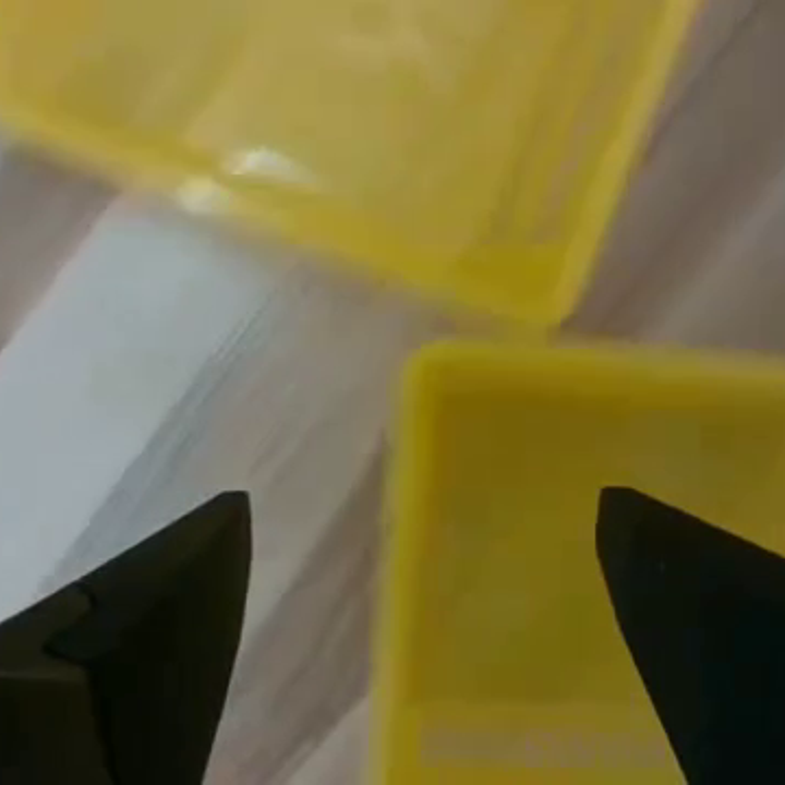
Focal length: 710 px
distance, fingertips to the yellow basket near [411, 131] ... 114 mm.
